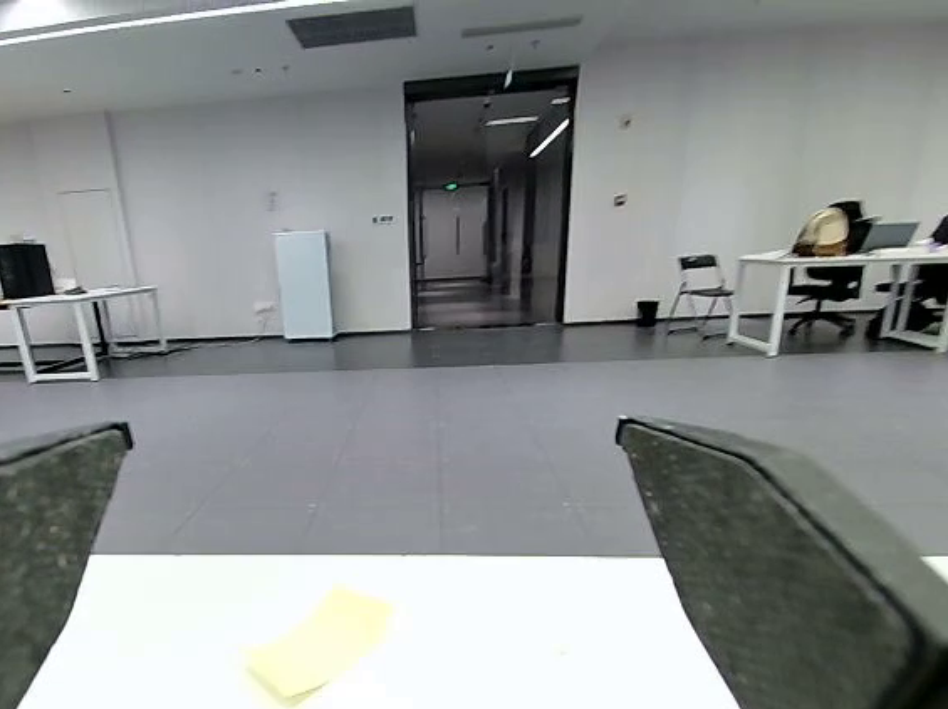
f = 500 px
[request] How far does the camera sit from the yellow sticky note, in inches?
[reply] 12.8 in.
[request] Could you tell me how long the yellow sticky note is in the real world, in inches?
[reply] 3.5 in.
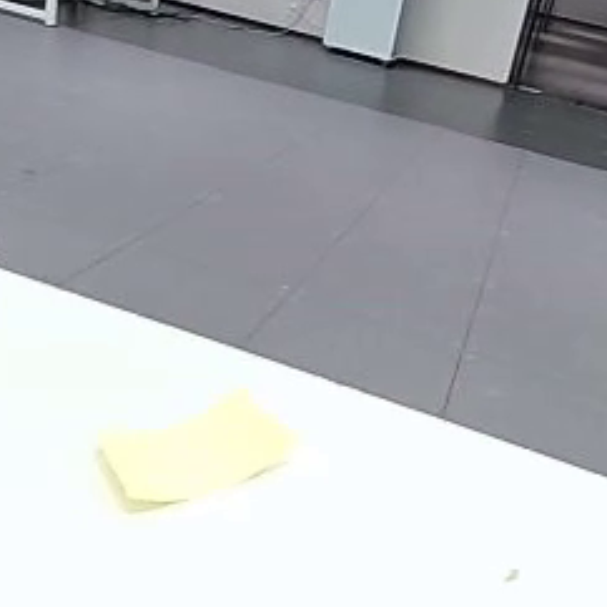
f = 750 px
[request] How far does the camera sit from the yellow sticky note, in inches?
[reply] 14.4 in.
